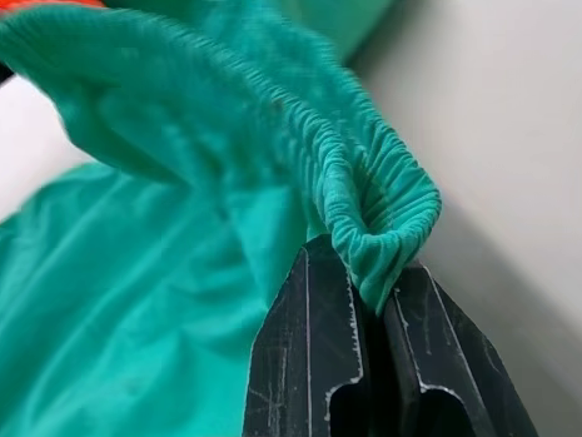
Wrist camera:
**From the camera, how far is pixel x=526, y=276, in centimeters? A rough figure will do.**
14 cm

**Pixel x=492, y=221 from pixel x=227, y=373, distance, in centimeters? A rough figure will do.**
10 cm

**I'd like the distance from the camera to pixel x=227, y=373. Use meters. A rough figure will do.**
0.16 m

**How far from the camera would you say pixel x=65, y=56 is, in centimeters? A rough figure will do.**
11 cm

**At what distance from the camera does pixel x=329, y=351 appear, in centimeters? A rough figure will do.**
6 cm

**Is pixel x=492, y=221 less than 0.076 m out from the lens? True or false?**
false

